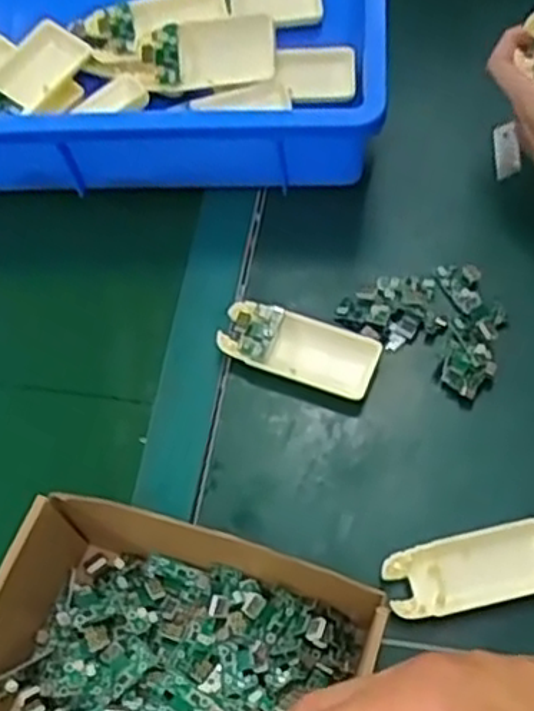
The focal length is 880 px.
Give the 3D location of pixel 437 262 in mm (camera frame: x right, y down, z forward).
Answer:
(124, -64, 654)

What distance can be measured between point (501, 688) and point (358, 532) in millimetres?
280

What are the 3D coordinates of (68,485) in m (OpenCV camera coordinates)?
(-0.135, 0.090, 0.601)

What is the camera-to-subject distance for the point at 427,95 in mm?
739

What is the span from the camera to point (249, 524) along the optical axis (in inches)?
21.59

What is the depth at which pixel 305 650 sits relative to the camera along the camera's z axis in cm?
47.5

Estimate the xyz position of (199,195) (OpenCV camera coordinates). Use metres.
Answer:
(-0.049, -0.114, 0.699)

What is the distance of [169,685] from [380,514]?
168 mm

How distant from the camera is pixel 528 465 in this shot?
558mm

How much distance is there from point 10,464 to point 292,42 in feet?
1.297

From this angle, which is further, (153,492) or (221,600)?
(153,492)

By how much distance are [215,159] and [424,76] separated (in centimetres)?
20.1

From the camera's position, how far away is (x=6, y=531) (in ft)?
1.944

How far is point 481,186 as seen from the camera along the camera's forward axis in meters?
0.690

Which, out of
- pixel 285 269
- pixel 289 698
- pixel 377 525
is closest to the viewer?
pixel 289 698

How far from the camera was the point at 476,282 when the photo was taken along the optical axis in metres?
0.630

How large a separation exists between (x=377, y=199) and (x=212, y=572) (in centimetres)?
32.6

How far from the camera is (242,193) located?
692mm

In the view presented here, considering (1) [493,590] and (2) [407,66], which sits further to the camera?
(2) [407,66]

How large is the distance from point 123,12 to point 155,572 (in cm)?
44.5

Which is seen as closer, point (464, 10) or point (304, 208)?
point (304, 208)

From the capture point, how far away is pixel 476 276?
63.1 cm

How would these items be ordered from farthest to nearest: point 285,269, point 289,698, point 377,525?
1. point 285,269
2. point 377,525
3. point 289,698
